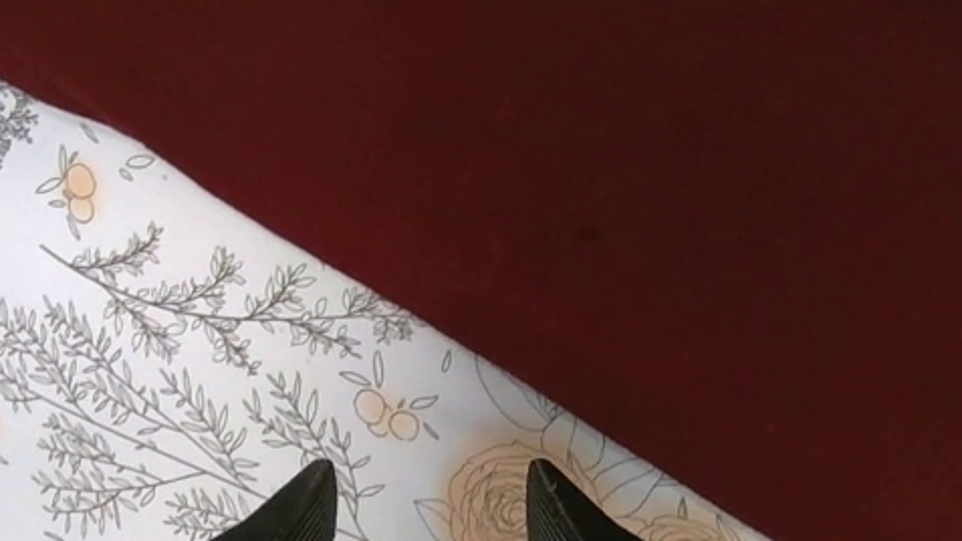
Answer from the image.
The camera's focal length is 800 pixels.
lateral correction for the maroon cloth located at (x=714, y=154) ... right
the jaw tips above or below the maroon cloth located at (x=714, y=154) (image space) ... below
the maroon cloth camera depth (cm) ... 16.4
